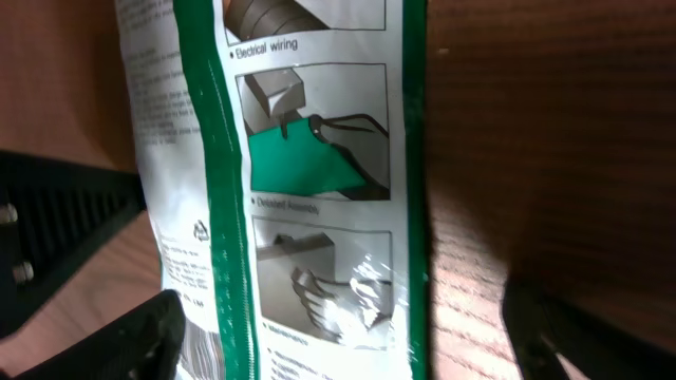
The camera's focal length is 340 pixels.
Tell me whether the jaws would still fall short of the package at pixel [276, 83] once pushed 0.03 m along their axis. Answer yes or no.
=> yes
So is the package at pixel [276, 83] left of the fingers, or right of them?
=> left
